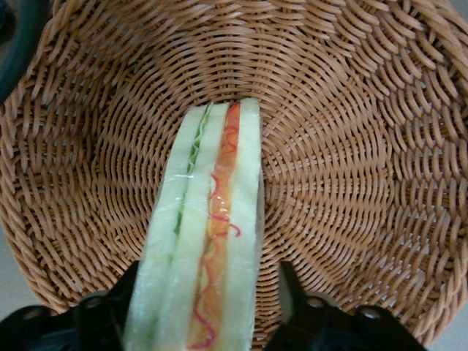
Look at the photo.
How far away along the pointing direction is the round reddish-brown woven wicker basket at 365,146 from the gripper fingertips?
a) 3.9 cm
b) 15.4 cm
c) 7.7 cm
a
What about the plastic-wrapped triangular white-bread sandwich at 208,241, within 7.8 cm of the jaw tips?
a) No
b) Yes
b
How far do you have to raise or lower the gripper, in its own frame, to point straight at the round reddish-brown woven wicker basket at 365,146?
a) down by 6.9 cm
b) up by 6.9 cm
b
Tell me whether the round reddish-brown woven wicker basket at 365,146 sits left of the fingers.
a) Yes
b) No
b
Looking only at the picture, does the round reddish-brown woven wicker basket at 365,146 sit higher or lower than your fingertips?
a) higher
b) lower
a
